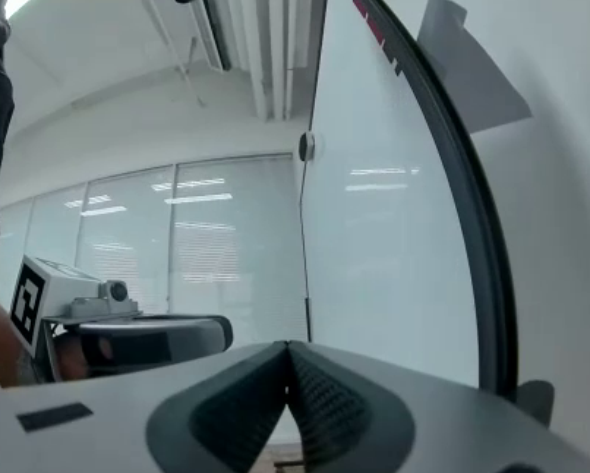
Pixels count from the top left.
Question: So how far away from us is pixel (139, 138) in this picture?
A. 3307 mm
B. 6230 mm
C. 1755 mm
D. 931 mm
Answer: C.

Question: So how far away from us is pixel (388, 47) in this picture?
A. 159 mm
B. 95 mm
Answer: A.

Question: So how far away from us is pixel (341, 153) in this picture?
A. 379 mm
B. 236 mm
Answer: A.

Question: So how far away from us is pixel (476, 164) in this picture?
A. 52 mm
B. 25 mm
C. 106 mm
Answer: C.

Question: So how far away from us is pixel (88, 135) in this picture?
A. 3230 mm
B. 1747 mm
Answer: B.

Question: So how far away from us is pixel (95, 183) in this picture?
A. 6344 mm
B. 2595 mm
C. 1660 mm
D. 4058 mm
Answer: C.

